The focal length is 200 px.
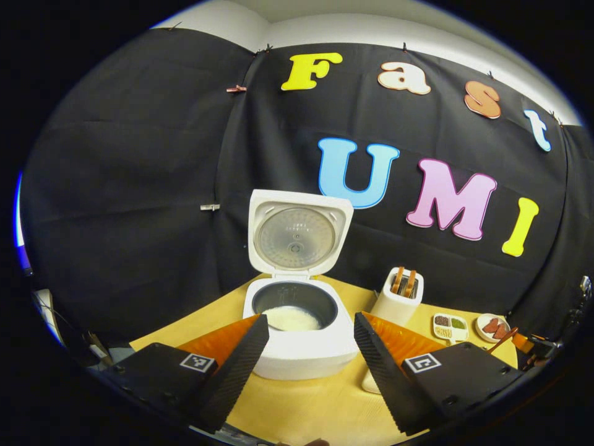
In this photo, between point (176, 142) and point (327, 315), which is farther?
point (176, 142)

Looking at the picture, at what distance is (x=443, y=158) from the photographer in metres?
0.562

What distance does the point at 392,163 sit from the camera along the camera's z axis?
66.5 centimetres

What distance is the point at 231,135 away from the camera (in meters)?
0.878

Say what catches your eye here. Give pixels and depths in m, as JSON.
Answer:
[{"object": "white rice cooker", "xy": [301, 354], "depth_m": 0.248}, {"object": "pot", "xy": [292, 317], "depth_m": 0.492}]

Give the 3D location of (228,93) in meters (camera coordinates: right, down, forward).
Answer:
(-0.380, -0.778, 0.792)

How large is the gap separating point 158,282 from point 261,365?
2.537ft

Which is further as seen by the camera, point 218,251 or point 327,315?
point 218,251

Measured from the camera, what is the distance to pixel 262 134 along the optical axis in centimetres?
83.2

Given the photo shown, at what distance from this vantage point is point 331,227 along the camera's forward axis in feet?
1.544

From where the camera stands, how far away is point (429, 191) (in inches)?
24.16

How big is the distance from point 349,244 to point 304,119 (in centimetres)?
65.5

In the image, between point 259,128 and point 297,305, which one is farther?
point 259,128

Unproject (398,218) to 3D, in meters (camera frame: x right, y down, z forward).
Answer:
(0.389, -0.022, 0.693)

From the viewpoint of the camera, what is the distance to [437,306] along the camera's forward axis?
2.049 ft

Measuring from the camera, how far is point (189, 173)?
791 millimetres

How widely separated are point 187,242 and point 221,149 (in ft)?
1.803

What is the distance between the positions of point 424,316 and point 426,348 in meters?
0.684
